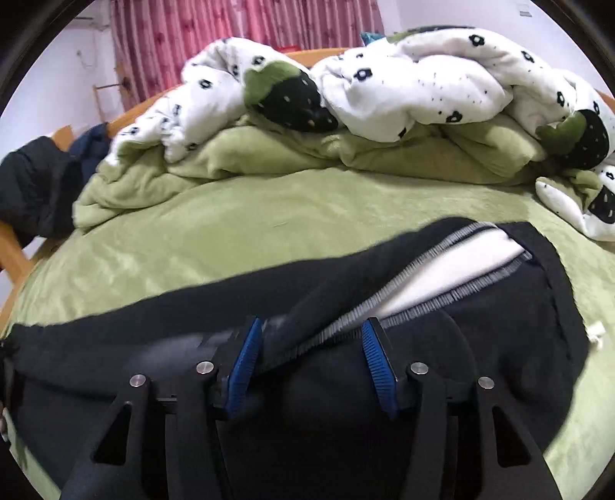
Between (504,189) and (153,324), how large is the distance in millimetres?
517

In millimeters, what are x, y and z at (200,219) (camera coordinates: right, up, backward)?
(-170, 65, -329)

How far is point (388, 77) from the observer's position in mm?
223

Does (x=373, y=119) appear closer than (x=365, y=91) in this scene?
No

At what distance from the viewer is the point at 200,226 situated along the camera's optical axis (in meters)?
0.313

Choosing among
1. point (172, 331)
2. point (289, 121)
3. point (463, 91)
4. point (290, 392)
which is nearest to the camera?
point (290, 392)

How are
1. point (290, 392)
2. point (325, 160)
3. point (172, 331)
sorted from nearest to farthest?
point (290, 392) → point (172, 331) → point (325, 160)

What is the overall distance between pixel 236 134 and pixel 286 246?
27.0 centimetres

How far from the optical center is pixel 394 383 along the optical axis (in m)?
0.072

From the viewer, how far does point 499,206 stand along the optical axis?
0.864ft

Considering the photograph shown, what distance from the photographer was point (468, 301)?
135 mm

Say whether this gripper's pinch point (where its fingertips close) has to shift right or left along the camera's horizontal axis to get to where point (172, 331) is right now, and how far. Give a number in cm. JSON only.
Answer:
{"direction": "left", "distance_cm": 10.6}

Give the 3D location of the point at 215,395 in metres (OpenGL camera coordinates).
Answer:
(-0.032, -0.044, -0.065)

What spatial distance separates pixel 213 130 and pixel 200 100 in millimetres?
67

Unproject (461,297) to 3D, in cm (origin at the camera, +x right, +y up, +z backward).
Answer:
(10.1, -2.4, -13.6)

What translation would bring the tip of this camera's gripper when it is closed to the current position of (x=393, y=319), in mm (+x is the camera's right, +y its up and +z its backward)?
(48, 2, -5)

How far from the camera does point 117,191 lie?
389mm

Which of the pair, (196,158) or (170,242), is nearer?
(170,242)

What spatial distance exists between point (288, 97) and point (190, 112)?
18.2 cm

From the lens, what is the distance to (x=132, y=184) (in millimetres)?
387

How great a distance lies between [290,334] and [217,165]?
38.0 cm

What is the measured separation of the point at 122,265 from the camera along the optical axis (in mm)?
285

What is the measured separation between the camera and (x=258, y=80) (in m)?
0.314

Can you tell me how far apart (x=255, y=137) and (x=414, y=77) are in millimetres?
279

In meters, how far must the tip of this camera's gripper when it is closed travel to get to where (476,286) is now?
0.117

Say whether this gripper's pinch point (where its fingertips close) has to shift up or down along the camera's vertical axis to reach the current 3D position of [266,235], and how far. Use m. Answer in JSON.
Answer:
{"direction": "up", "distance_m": 0.068}

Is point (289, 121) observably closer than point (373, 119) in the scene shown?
No
